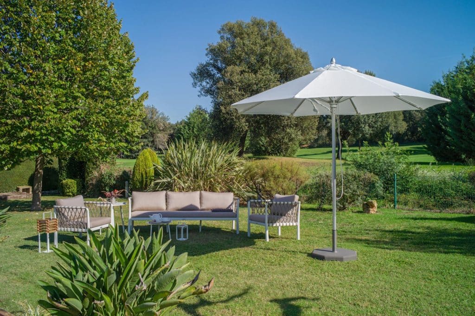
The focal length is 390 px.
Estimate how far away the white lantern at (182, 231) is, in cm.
753.5
